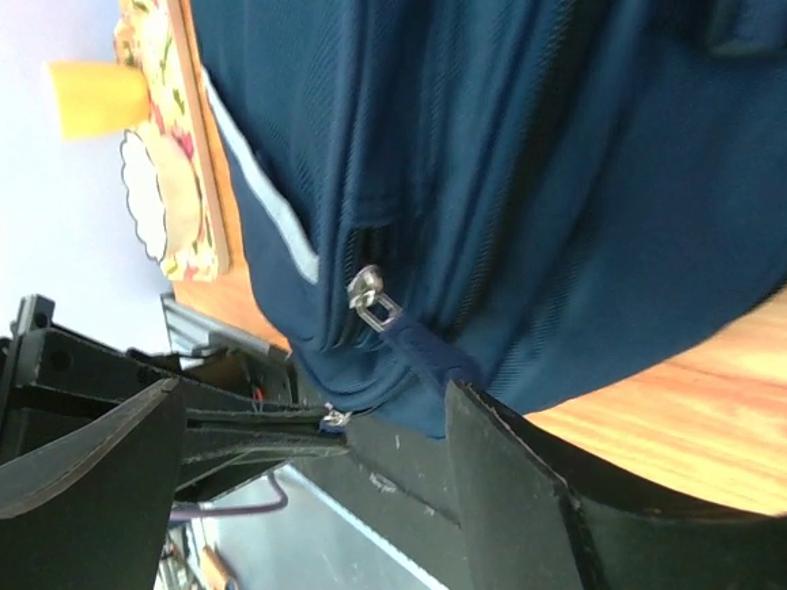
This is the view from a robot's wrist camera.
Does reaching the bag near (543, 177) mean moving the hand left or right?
Right
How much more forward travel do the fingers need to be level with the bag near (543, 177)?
32 mm
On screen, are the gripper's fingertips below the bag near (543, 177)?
Yes
